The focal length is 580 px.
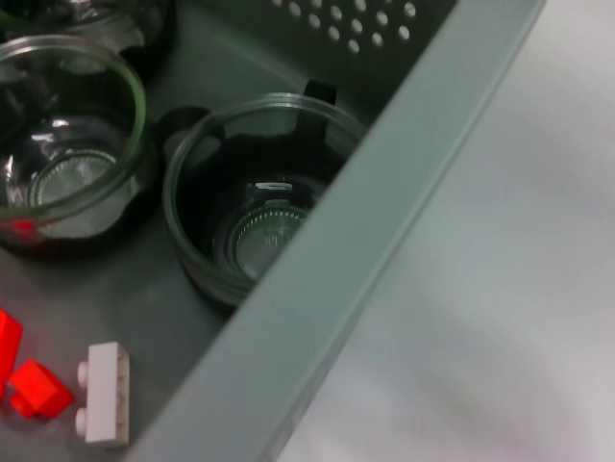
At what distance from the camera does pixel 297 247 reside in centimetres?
6.4

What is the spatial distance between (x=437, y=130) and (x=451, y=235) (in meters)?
0.172

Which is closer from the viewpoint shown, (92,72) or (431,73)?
(431,73)

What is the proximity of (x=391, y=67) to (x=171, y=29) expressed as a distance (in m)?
0.100

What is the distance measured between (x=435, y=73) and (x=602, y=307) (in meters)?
0.186

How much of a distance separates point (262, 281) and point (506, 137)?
0.223 m

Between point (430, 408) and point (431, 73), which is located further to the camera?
point (430, 408)

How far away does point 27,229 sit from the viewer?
19.0 cm

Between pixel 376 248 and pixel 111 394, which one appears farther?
pixel 111 394

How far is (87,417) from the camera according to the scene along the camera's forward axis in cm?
18.8

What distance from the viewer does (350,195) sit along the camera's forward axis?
0.067 meters

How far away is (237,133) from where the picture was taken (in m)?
0.211

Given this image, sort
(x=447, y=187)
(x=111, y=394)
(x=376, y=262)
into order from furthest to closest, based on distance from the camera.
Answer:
(x=447, y=187) > (x=111, y=394) > (x=376, y=262)

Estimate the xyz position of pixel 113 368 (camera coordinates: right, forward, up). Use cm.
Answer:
(-6.2, 19.5, -4.4)

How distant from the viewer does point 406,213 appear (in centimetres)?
6.7

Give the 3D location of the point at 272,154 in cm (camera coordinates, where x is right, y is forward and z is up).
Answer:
(-1.1, 22.2, 3.0)

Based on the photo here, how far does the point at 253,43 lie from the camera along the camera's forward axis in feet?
0.881

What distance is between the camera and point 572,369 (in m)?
0.215

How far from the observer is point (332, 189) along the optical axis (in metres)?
0.068

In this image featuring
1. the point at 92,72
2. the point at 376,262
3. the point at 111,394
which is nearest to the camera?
the point at 376,262

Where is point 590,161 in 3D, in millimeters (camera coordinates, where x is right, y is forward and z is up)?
(124, 254, 32)

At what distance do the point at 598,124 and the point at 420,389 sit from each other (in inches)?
5.77
